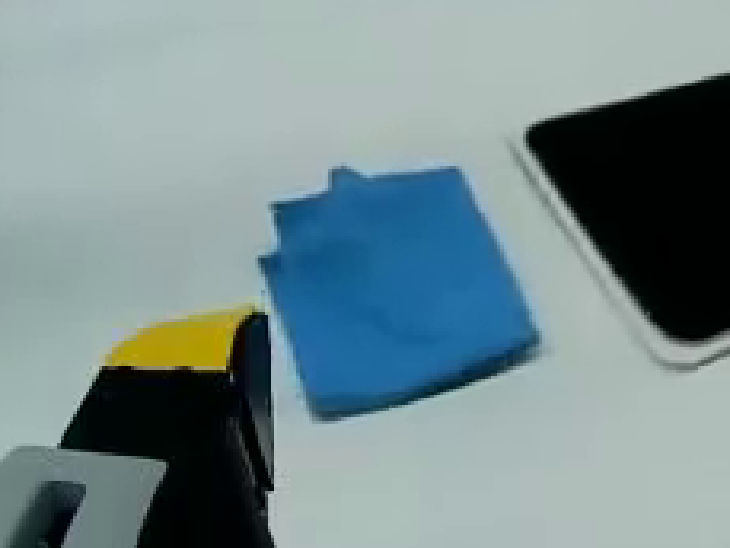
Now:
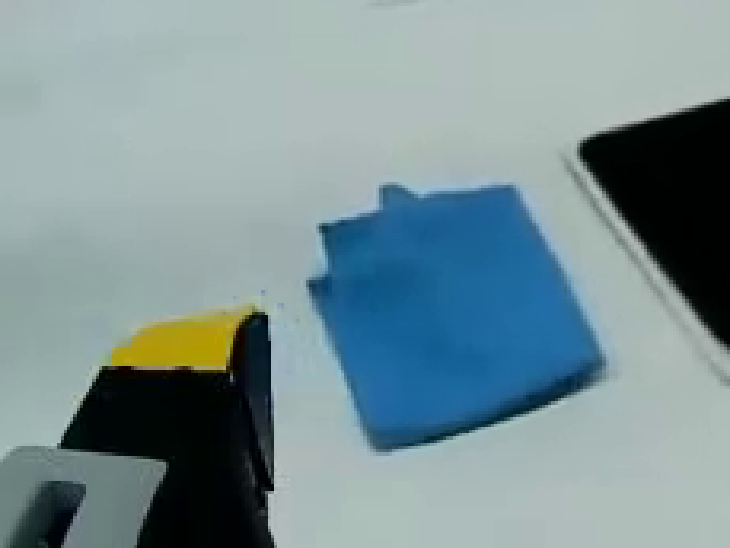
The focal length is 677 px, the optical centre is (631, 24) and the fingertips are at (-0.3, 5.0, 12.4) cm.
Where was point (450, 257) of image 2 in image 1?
[394, 237]
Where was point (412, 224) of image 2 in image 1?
[359, 204]
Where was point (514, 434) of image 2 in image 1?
[451, 407]
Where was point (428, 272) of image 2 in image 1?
[373, 251]
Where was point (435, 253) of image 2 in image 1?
[380, 232]
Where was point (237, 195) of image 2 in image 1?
[201, 179]
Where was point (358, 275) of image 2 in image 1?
[306, 252]
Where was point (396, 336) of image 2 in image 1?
[341, 311]
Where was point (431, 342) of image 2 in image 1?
[374, 318]
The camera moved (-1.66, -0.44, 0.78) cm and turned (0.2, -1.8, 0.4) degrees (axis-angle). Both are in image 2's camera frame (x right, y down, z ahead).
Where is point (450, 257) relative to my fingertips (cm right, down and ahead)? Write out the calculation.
In image 1: (394, 237)
Lens distortion: too large to triangulate
Depth by eye ~ 26.0 cm
Right of the camera ~ -7.4 cm
Down from the camera ~ 9.6 cm
Offset = (right, down, depth) - fingertips = (-7.4, 9.6, 26.0) - (-0.3, 5.0, 12.4) = (-7.1, 4.6, 13.6) cm
Between the fingers? no
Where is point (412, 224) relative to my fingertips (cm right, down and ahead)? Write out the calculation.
In image 1: (359, 204)
Lens distortion: too large to triangulate
Depth by eye ~ 26.9 cm
Right of the camera ~ -9.3 cm
Down from the camera ~ 8.5 cm
Offset = (right, down, depth) - fingertips = (-9.3, 8.5, 26.9) - (-0.3, 5.0, 12.4) = (-9.0, 3.5, 14.5) cm
Between the fingers? no
